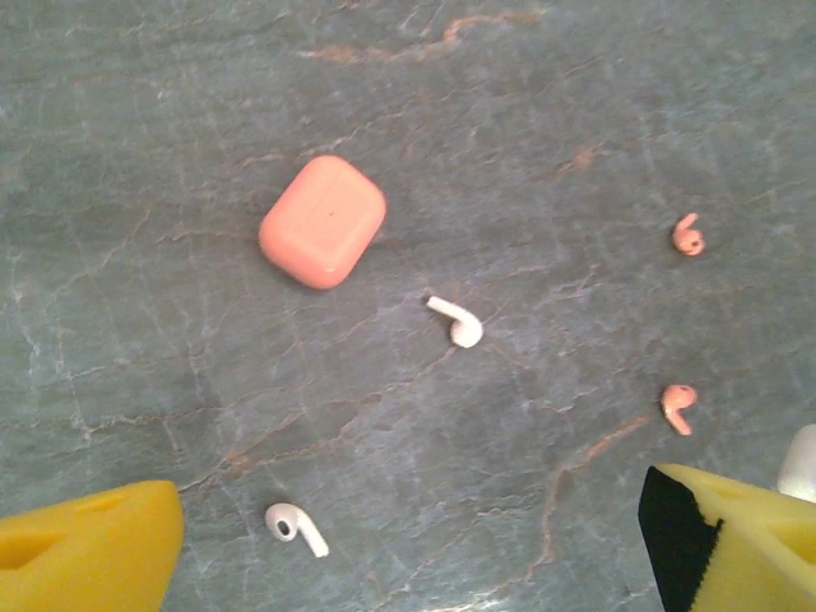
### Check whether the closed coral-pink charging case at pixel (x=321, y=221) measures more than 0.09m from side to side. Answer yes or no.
no

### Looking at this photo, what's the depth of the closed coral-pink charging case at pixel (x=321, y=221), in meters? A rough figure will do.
0.22m

